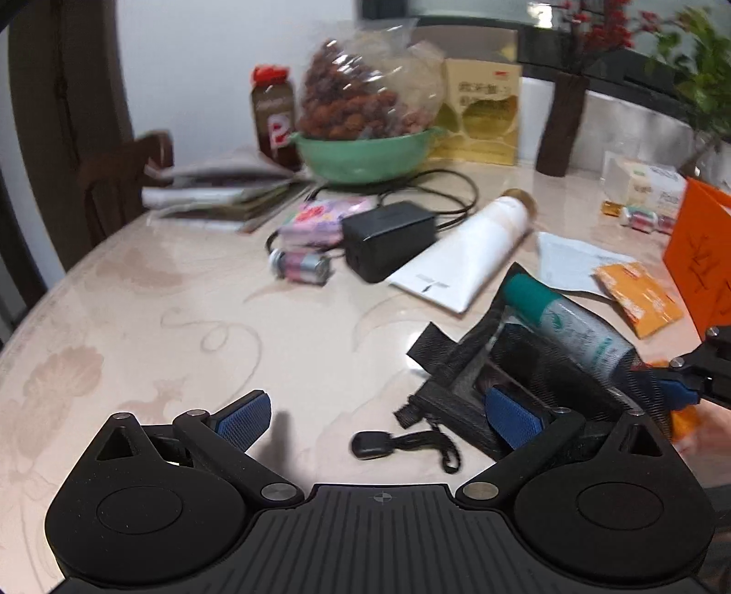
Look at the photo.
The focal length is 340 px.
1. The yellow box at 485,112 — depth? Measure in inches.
17.1 inches
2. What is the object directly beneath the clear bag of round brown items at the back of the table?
It is a green bowl.
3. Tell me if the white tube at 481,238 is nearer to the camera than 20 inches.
yep
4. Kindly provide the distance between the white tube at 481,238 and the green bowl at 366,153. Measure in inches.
7.0 inches
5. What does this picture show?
A black two-fingered gripper faces a cluttered, pale patterned table with various household items on it.
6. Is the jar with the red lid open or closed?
Closed and upright
